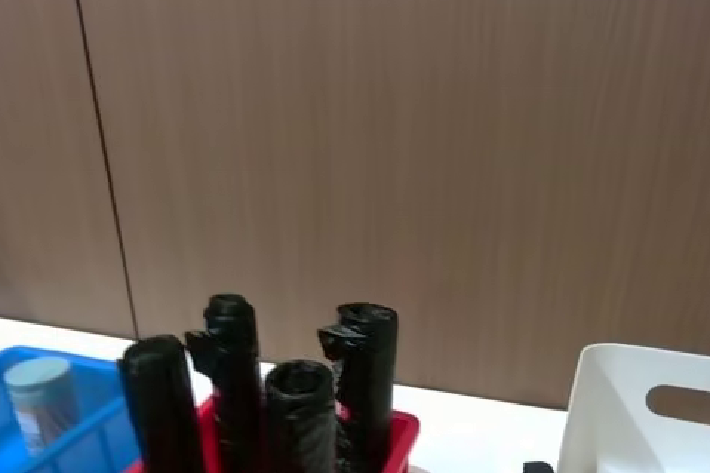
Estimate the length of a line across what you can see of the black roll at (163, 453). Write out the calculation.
Physical span ≈ 3.6 cm
Edge pixels: (142, 457), (200, 448)
Span in the image = √((200 - 142)² + (457 - 448)²) = 59 px
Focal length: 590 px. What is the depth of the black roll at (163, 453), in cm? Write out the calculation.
Distance from the camera = focal length × physical span / span in the image = 590 × 3.6 / 59 = 36.0 cm
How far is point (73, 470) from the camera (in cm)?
44.0
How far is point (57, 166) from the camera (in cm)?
68.9
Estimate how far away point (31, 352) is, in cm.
55.8
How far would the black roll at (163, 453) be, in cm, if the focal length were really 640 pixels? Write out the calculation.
Distance from the camera = focal length × physical span / span in the image = 640 × 3.6 / 59 = 39.1 cm
